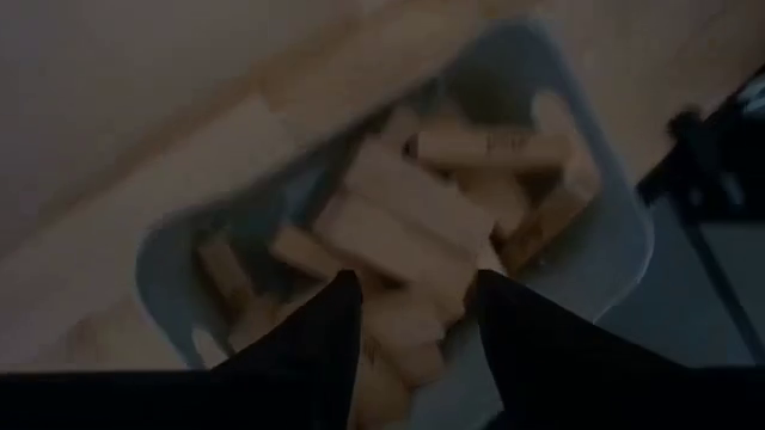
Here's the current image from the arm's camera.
What's the distance from the claw tips to the pale wooden block at 386,243? Don't use digits.
Three inches
Current distance from fingertips to the tan wooden block at 386,179? Don't use digits.
Three inches
